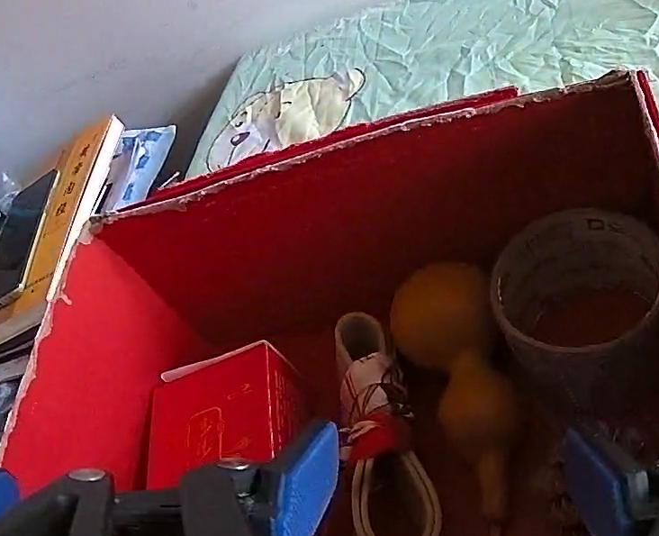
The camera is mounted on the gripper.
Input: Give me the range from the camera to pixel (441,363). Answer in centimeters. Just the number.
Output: 31.0
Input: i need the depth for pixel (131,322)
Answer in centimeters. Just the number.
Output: 37.2
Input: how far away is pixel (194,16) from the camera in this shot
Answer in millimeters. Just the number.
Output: 698
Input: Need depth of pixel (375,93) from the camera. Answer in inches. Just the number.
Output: 21.6
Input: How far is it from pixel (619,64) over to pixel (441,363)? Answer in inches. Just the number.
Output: 11.0
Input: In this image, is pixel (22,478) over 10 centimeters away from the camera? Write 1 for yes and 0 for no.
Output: 1
